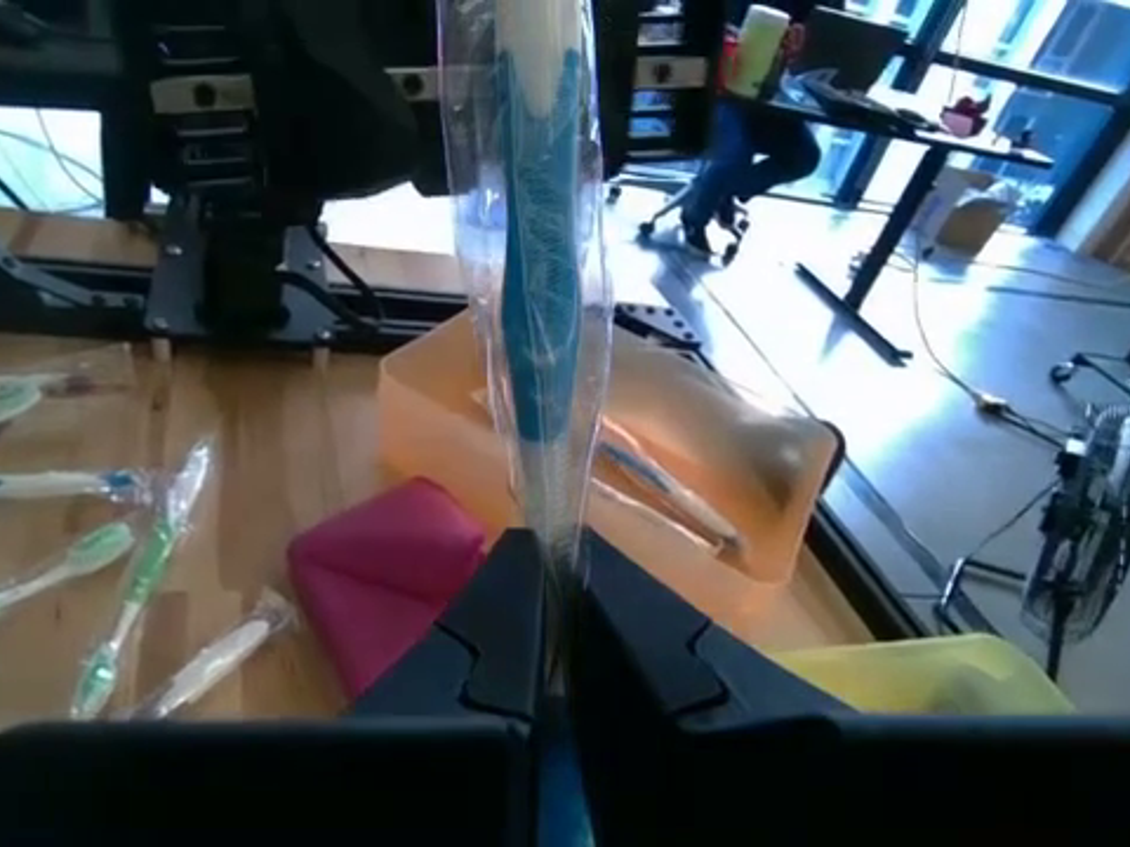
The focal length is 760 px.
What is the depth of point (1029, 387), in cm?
295.5
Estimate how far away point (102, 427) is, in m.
0.45
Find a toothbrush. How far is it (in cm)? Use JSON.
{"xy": [151, 561], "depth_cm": 37.6}
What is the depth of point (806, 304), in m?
3.18
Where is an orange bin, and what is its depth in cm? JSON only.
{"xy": [754, 457], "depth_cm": 54.1}
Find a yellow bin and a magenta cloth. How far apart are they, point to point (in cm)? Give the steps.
Yellow bin: at (968, 674), depth: about 38.1 cm
Magenta cloth: at (387, 561), depth: about 38.7 cm
Difference in the image plane: about 29.9 cm
Depth difference = 38.7 - 38.1 = 0.6 cm
Straight-line distance = sqrt(difference in the image plane^2 + depth difference^2) = sqrt(29.9^2 + 0.6^2) = 29.9 cm
